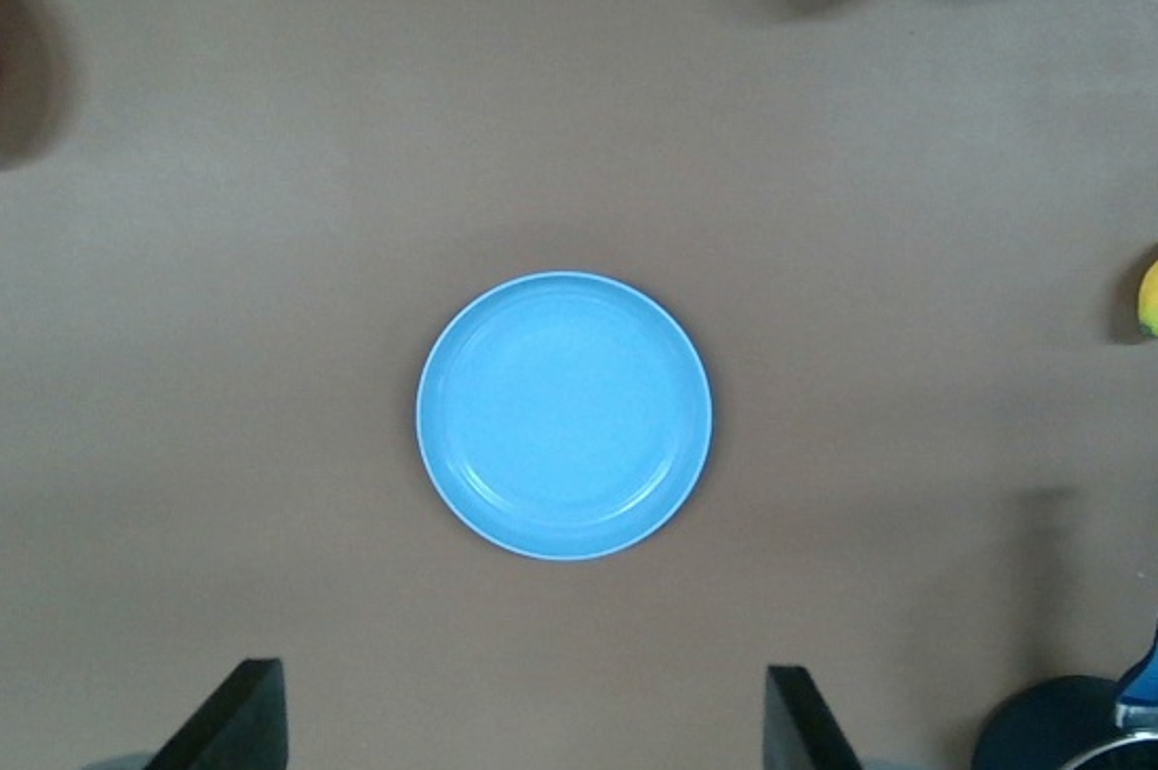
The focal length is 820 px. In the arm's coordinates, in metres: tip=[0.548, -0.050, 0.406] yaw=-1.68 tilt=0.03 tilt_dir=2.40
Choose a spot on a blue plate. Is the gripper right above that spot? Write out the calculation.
Blue plate: at (565, 396)
Spot straight below the gripper: (576, 392)
Offset right in the picture ≈ -0.007 m
Offset up in the picture ≈ -0.003 m
Picture right, in the arm's axes = (cos(yaw), sin(yaw)) = (cos(-1.68), sin(-1.68)) = (-0.109, -0.994)
Picture up, in the arm's axes = (-sin(yaw), cos(yaw)) = (0.994, -0.109)
Move = offset right · picture right + offset up · picture up = -0.007 · (-0.109, -0.994) + (-0.003) · (0.994, -0.109) = (-0.002, 0.007) m
New position = tip + move = (0.548, -0.050) + (-0.002, 0.007) = (0.546, -0.043) m
Distance to move = √((-0.002)² + 0.007²) = 0.007 m
Lined up (within 0.02 m)? 0.007 < 0.02, so yes
